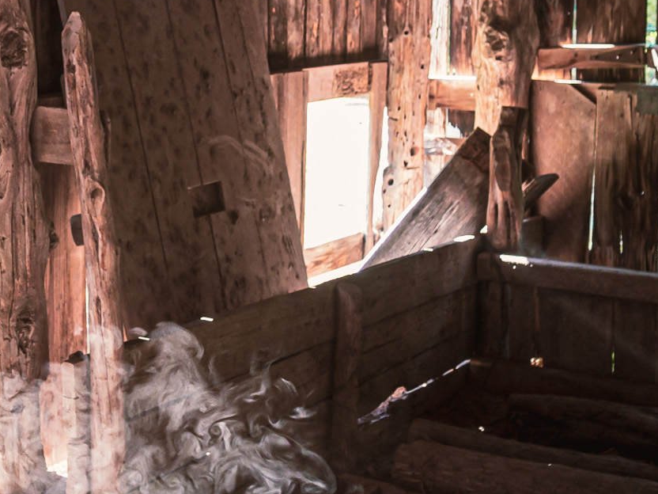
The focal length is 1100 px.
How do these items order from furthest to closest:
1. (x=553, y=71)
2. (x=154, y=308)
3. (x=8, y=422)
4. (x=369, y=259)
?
(x=553, y=71) > (x=369, y=259) > (x=154, y=308) > (x=8, y=422)

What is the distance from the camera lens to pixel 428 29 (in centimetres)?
795

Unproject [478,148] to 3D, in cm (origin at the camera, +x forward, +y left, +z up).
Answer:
(704, -91, 62)

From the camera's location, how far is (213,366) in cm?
451

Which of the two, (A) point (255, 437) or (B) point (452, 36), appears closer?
(A) point (255, 437)

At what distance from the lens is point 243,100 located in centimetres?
639

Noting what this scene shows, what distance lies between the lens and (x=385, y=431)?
5.87 meters

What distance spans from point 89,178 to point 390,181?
4.21 meters

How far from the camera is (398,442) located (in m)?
5.93

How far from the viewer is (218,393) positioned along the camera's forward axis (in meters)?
4.55

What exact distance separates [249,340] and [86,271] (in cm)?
95

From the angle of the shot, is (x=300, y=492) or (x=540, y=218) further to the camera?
(x=540, y=218)

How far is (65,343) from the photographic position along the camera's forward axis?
5.68 metres

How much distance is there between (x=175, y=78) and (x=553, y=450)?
8.67 ft

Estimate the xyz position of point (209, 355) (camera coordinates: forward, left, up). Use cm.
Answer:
(446, 49, -44)

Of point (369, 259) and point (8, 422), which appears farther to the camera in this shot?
point (369, 259)

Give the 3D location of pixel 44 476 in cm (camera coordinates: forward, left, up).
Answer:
(453, 119, -97)

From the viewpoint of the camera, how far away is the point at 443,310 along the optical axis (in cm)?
644

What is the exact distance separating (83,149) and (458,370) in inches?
129

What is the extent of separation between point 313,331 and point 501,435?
1305 mm

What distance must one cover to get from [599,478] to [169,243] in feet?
7.49

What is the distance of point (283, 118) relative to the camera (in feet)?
23.4

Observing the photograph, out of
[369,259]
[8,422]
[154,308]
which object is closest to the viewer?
[8,422]
